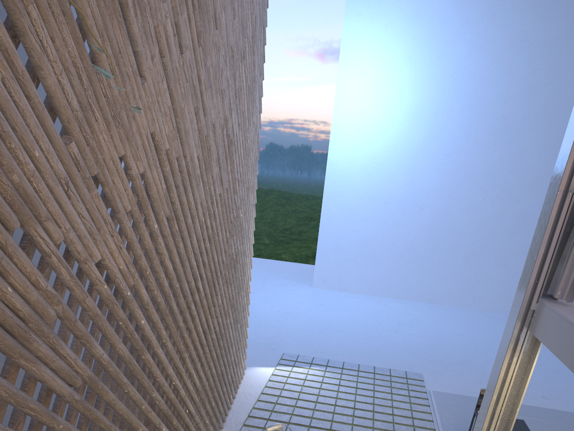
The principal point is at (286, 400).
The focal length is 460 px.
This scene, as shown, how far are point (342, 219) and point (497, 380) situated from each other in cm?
638

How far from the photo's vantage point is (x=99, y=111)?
1102mm

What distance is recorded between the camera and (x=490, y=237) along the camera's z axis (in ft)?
25.6

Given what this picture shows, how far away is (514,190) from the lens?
746cm

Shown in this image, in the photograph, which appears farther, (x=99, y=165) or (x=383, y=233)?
(x=383, y=233)

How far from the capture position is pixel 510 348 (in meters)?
2.41

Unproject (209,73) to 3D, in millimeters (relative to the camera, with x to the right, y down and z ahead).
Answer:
(-342, -1442, 2033)

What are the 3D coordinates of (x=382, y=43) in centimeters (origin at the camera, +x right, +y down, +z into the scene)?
(144, -540, 697)

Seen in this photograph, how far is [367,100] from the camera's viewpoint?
287 inches

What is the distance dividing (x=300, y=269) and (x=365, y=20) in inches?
175

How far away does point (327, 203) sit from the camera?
8025 mm

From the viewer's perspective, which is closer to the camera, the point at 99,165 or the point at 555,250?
the point at 99,165

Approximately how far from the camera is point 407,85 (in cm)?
713

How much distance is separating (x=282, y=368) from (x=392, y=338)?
2089mm

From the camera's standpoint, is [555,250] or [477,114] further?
[477,114]

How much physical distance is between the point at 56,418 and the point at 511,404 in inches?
93.6

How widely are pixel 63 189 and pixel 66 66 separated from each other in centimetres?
24

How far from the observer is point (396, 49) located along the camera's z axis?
22.9 feet

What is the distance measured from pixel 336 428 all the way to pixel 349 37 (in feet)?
21.7

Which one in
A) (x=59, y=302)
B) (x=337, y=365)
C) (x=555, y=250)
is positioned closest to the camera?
(x=59, y=302)

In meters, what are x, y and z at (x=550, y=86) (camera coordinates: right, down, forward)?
(3.89, -4.66, 6.82)

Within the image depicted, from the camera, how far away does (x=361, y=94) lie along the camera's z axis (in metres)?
7.28

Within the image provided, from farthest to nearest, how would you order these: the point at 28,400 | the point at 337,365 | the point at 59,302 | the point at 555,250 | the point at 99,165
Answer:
the point at 337,365, the point at 555,250, the point at 99,165, the point at 59,302, the point at 28,400
